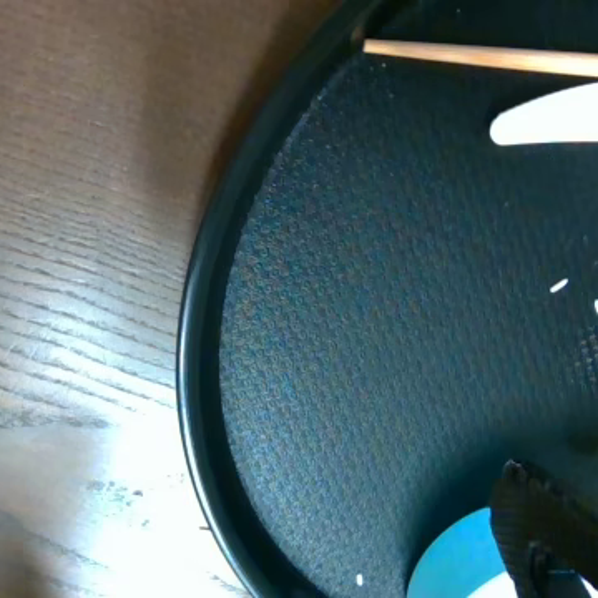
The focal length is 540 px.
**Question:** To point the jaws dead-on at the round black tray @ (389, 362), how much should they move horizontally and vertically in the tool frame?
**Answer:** To line the gripper up with the round black tray @ (389, 362) in its own frame, it should move 6.2 centimetres right and 5.0 centimetres down.

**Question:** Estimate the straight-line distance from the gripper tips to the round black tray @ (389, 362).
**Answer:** Right now, the round black tray @ (389, 362) is 14.3 centimetres from the gripper tips.

